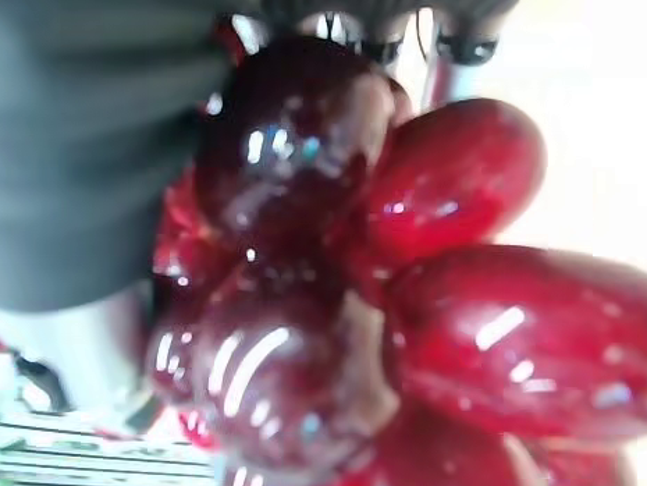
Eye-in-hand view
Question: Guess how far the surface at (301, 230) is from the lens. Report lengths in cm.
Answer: The distance from the camera to the surface at (301, 230) is 7.2 centimeters.

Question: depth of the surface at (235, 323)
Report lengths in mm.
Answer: The estimated depth of the surface at (235, 323) from the camera is 62 millimeters.

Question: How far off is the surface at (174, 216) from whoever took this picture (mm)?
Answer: The surface at (174, 216) is at a depth of 83 millimeters.

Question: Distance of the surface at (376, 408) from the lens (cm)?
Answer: The z-distance from the camera to the surface at (376, 408) is 6.5 centimeters.

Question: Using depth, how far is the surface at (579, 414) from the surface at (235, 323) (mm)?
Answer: The real-world distance between the surface at (579, 414) and the surface at (235, 323) is approximately 47 millimeters.

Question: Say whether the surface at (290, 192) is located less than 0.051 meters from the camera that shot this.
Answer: Nope

